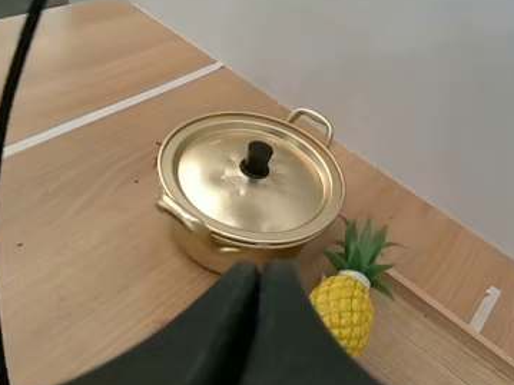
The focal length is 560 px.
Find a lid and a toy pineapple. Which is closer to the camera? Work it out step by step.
Lid: pixel (248, 173), depth ≈ 49.2 cm
Toy pineapple: pixel (341, 299), depth ≈ 42.5 cm
Comparison: 42.5 < 49.2
Answer: toy pineapple
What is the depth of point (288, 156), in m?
0.537
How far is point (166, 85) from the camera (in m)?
0.693
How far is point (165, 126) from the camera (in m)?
0.630
